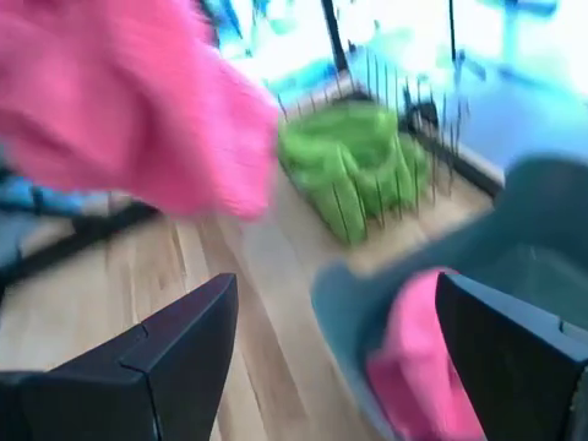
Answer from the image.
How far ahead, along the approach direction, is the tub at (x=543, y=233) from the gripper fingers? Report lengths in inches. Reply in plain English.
The tub at (x=543, y=233) lies ahead of the gripper tips, along the gripper axis, by 11.4 inches.

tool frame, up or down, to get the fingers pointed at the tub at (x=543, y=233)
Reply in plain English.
In the gripper's frame, pointing straight at the tub at (x=543, y=233) requires the gripper to move down.

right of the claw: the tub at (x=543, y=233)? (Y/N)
Y.

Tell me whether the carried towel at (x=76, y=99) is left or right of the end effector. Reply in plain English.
In this image, the carried towel at (x=76, y=99) sits on the gripper's left.

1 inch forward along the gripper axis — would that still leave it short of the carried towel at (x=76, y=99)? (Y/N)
Y.

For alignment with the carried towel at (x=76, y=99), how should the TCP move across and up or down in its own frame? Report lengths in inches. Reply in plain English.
To center the carried towel at (x=76, y=99) on the tool axis, the gripper moves 3.7 inches left and 1.8 inches up.

